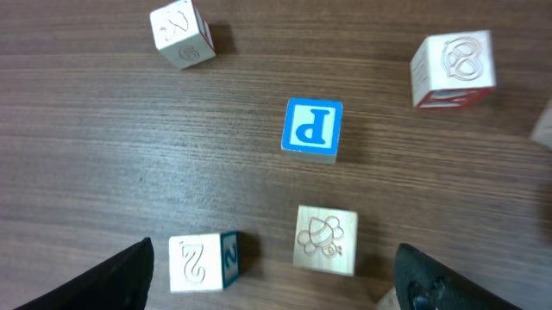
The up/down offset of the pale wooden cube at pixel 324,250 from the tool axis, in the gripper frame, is 3 cm down.
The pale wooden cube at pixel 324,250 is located 5 cm from the end effector's fingertips.
